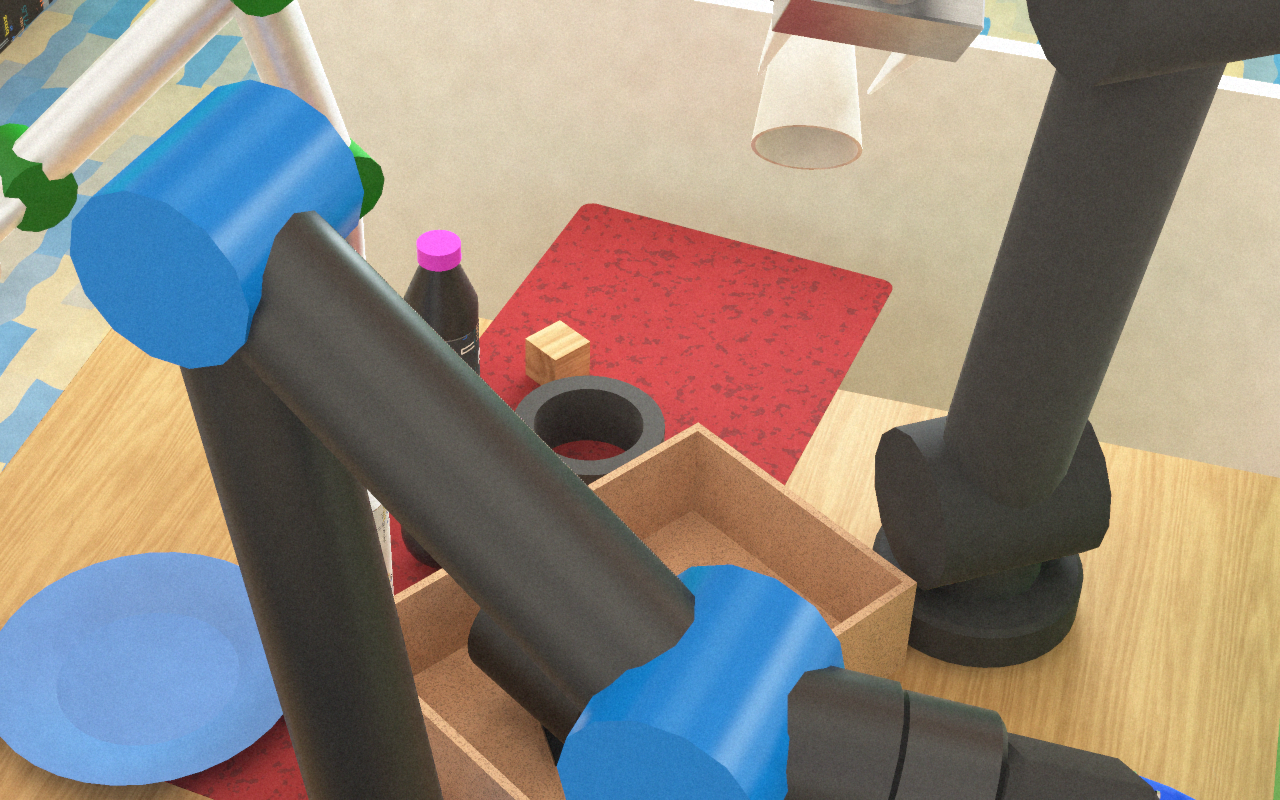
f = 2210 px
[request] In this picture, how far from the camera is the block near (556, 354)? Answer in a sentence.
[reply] The camera is separated from the block near (556, 354) by 1.61 meters.
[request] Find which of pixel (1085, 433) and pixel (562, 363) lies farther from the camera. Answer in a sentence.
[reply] When pixel (1085, 433) and pixel (562, 363) are compared by camera distance, the farther is pixel (562, 363).
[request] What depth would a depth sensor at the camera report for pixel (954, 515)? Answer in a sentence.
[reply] Pixel (954, 515) appears at a camera distance of 1.35 meters.
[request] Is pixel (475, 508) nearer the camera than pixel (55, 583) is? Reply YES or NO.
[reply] YES.
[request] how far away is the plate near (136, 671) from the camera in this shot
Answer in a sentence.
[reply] The plate near (136, 671) sits 1.40 meters from the camera.
